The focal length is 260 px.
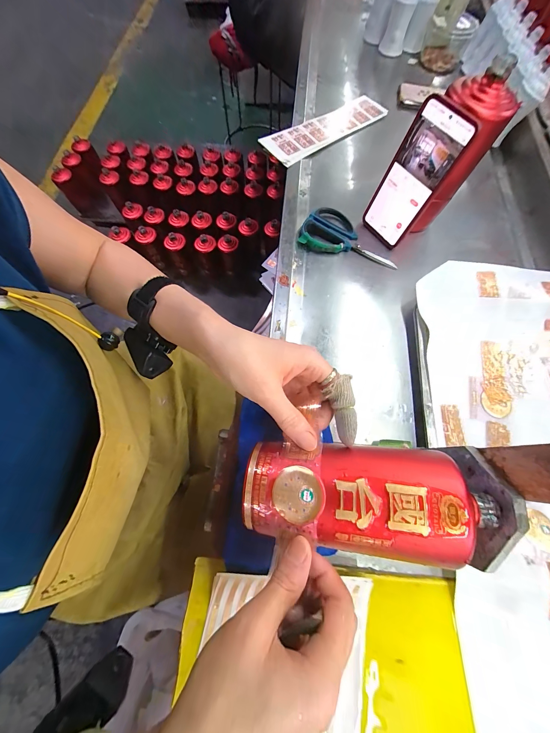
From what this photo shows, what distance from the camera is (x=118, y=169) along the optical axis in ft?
3.777

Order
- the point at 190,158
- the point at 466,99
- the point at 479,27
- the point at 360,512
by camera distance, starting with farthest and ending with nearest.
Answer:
the point at 190,158
the point at 479,27
the point at 466,99
the point at 360,512

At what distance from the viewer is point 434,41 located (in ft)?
2.262

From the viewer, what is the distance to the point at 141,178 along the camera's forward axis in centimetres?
109.8

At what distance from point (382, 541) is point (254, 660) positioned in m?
0.105

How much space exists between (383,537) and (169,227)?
118.7cm

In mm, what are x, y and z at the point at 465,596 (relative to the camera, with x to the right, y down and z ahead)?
(208, 252, 289)

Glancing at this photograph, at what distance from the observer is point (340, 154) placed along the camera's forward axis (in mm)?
556

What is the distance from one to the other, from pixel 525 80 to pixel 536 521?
2.568 ft

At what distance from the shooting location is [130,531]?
299 mm

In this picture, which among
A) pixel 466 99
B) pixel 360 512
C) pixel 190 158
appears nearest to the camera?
pixel 360 512

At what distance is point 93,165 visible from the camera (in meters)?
1.205

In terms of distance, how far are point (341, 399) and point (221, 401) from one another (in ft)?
0.770

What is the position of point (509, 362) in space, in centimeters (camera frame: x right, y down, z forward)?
(33.4, -0.6, 37.6)

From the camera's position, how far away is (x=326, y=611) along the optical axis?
17.3 centimetres

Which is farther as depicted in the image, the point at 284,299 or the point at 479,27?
the point at 479,27

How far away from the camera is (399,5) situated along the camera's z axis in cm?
64.7

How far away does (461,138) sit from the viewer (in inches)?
12.59

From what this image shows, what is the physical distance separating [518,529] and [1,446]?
0.355 metres

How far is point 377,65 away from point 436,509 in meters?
1.053

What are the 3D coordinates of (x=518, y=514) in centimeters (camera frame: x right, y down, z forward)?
(18.0, 10.9, 19.6)

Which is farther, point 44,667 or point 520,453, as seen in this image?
point 44,667

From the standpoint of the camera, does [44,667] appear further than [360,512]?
Yes
